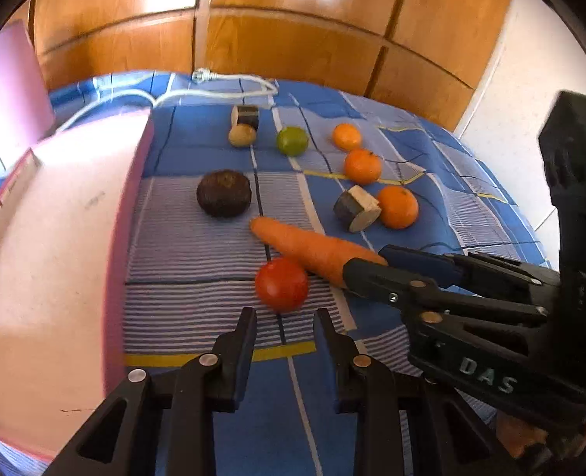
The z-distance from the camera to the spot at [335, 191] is 21.4 centimeters.
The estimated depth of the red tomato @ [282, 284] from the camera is 12.2 centimeters.
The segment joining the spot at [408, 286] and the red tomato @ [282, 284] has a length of 6.2 centimeters.
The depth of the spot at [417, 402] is 5.7 centimeters.
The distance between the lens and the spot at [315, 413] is 9.4 centimeters.
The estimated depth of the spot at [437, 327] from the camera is 5.9 centimeters.
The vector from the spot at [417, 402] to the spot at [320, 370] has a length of 6.2 centimeters.
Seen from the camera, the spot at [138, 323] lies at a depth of 10.4 centimeters.
